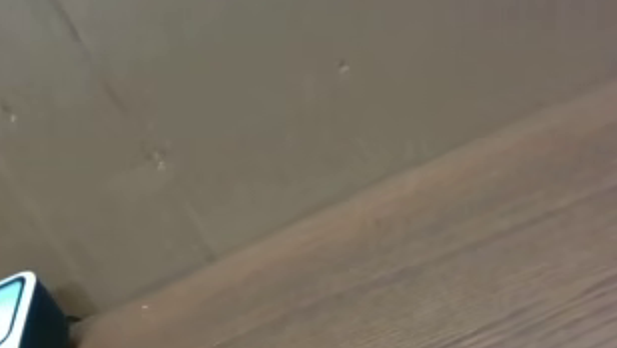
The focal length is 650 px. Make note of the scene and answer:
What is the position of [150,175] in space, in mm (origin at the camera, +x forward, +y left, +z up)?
(622, 155, -1)

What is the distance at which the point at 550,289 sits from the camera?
399mm

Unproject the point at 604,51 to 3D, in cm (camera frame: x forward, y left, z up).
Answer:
(60.3, -24.7, 10.2)

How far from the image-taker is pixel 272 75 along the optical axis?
1.946 feet

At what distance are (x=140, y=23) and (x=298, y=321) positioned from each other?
0.961 ft

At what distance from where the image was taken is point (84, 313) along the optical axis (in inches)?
26.62

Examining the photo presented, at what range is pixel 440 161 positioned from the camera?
0.62 m

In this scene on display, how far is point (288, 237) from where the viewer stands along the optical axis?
0.62 m

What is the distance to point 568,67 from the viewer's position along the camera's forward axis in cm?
60.6

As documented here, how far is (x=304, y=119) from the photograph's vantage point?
60.9 centimetres

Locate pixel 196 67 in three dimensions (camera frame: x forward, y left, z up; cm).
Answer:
(58.6, 10.2, 9.5)

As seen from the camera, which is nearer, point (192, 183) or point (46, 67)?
point (46, 67)

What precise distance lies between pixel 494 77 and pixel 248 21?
0.22 m

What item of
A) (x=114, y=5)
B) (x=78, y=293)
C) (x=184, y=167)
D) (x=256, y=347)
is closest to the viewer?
(x=256, y=347)

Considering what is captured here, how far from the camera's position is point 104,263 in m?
0.66

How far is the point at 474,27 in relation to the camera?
0.59m

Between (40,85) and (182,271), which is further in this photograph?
(182,271)

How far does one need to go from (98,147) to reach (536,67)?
0.40 metres

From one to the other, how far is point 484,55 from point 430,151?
94 millimetres

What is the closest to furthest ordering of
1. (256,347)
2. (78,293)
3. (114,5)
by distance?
1. (256,347)
2. (114,5)
3. (78,293)

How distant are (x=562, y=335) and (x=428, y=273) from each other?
0.392ft

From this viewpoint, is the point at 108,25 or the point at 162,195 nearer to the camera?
the point at 108,25

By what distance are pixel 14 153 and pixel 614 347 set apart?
1.722ft
